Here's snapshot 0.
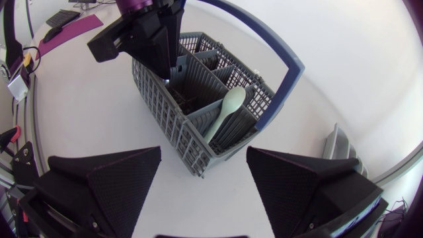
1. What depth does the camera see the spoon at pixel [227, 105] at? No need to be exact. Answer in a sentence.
In camera coordinates, the spoon at pixel [227, 105] has a depth of 19 cm.
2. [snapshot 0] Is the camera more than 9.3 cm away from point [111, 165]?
No
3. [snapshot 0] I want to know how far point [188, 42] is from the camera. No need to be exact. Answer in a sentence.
The camera depth at point [188, 42] is 29 cm.
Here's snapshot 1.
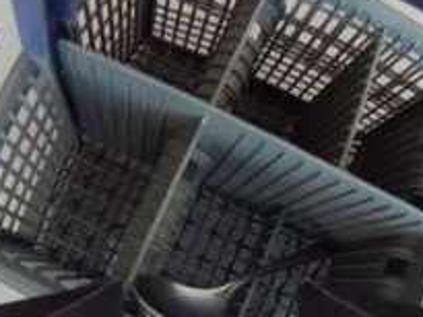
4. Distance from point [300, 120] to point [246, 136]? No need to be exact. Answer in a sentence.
The distance from point [246, 136] to point [300, 120] is 11 cm.
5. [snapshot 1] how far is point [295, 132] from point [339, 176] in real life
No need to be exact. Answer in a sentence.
The segment joining point [339, 176] and point [295, 132] has a length of 10 cm.
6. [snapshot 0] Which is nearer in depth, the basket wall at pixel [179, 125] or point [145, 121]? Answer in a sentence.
Out of the basket wall at pixel [179, 125] and point [145, 121], closest to the camera is the basket wall at pixel [179, 125].
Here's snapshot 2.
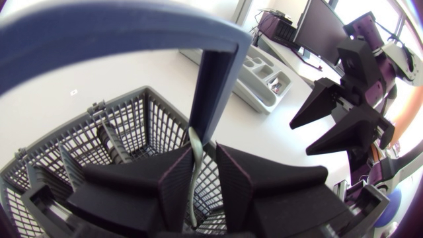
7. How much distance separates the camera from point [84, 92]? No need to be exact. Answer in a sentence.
Along the camera's viewing axis, point [84, 92] is 25 cm out.
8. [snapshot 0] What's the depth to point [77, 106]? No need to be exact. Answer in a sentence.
Point [77, 106] is at a depth of 24 cm.
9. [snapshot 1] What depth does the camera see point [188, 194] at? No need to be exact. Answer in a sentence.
From the lens, point [188, 194] is about 17 cm away.
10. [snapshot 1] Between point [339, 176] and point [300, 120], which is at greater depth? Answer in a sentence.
For point [339, 176] versus point [300, 120], the deeper object is point [300, 120].
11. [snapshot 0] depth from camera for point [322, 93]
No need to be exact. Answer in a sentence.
The z-distance from the camera to point [322, 93] is 55 cm.
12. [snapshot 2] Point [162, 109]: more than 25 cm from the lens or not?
No
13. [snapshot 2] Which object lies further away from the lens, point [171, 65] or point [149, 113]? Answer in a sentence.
When point [171, 65] and point [149, 113] are compared by camera distance, the farther is point [171, 65].
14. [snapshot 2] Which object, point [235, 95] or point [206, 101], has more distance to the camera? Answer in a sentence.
Seen from the camera, of point [235, 95] and point [206, 101] the further one is point [235, 95].
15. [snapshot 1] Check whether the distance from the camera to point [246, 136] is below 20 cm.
Yes
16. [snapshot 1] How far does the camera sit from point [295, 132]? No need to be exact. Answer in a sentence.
The camera is separated from point [295, 132] by 26 cm.
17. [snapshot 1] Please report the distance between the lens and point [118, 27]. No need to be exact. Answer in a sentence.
From the lens, point [118, 27] is about 21 cm away.
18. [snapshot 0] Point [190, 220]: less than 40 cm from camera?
Yes
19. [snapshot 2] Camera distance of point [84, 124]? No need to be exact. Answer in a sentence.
Measured from the camera, point [84, 124] is 12 cm away.
